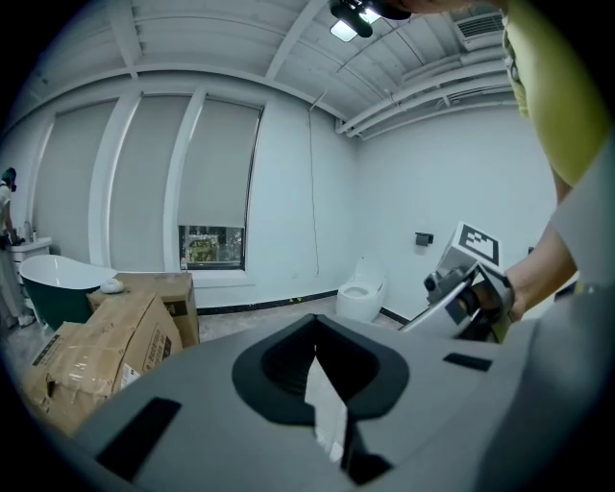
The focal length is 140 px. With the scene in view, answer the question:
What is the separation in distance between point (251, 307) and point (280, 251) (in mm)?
738

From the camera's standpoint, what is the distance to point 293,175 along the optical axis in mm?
1636

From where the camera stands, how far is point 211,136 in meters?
1.199

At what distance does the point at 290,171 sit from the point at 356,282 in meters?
1.534

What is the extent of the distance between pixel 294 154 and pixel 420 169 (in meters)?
1.505

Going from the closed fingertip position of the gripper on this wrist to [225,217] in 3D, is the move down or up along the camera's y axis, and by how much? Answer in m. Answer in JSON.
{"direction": "up", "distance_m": 0.362}

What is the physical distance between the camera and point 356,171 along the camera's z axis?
6.871 ft

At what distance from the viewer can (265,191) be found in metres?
1.515

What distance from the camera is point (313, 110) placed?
162.3 centimetres

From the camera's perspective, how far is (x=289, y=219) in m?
1.690

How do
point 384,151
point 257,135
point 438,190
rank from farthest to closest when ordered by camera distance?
point 384,151 > point 257,135 > point 438,190

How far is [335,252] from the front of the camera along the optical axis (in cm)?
209.1

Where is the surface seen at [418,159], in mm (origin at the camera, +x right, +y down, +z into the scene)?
(1276, -1008, 1312)

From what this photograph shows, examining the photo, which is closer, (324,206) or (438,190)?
(438,190)

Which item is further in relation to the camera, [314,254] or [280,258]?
[314,254]

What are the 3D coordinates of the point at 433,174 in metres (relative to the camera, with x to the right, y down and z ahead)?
(1.353, -0.780, 1.194)

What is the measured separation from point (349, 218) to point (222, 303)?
2.015 m

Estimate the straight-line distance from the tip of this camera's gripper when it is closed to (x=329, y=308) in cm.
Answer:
185.7

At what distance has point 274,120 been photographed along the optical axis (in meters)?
1.411

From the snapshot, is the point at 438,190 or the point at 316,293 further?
the point at 316,293

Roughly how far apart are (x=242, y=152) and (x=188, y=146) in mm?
607

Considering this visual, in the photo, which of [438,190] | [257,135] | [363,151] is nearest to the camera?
[438,190]

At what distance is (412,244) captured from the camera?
145.2cm

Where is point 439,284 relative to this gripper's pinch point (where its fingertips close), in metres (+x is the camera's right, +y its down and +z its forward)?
(0.148, -0.007, 0.027)

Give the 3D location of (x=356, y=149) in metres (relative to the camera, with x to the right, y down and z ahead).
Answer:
(0.761, -1.579, 2.052)

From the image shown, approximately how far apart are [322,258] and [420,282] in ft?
4.099

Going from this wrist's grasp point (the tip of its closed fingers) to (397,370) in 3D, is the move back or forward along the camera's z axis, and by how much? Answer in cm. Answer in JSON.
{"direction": "back", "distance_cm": 6.3}
